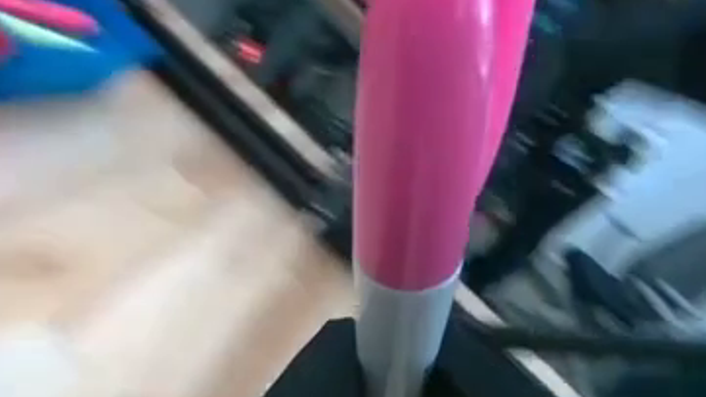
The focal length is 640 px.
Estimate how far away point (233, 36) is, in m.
2.462
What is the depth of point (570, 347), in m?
0.601
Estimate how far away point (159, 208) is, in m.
0.462
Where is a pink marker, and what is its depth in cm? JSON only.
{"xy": [437, 116], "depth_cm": 6.1}
